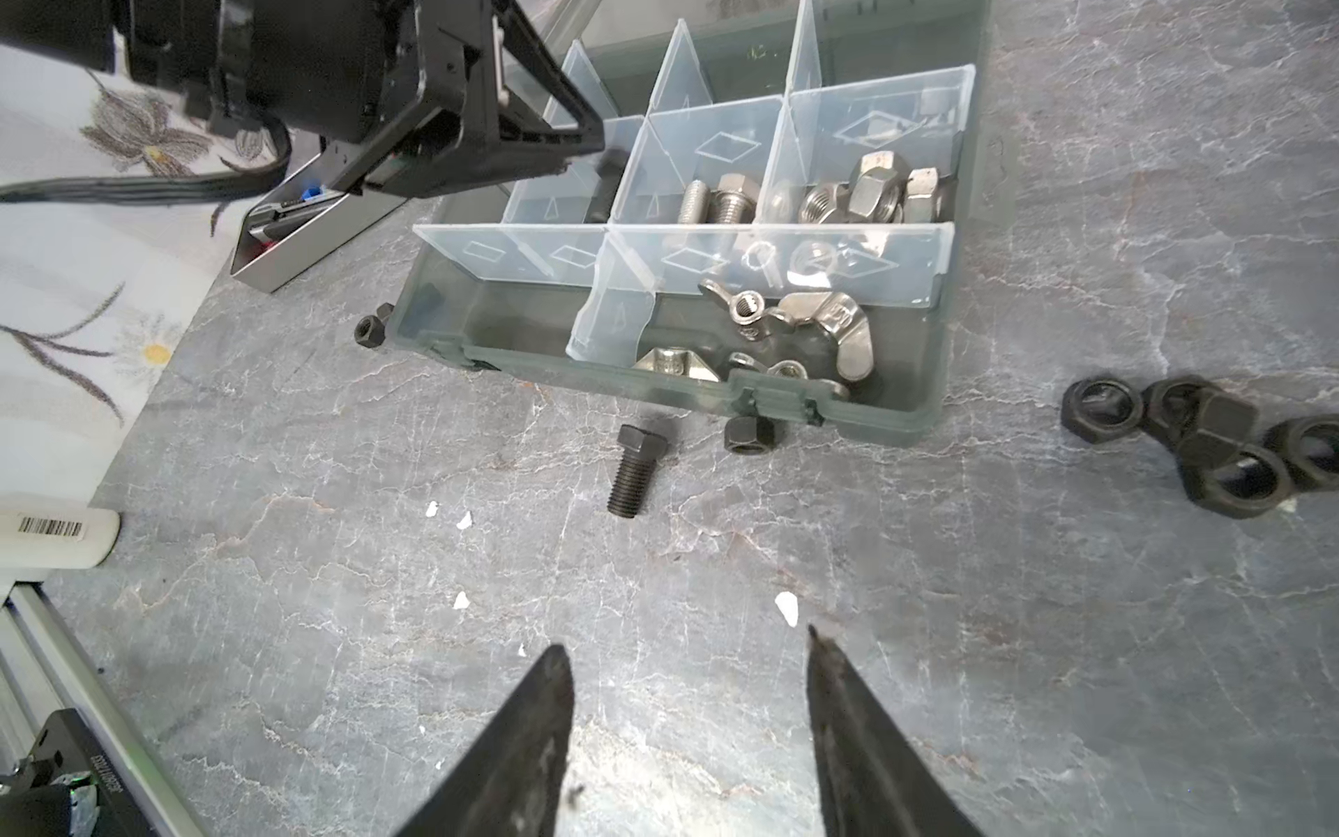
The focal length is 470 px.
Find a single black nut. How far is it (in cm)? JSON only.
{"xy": [754, 434], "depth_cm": 20.4}
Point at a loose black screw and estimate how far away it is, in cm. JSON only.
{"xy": [632, 471], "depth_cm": 22.6}
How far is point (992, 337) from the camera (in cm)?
19.9
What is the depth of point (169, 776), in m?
0.305
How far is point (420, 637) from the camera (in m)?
0.263
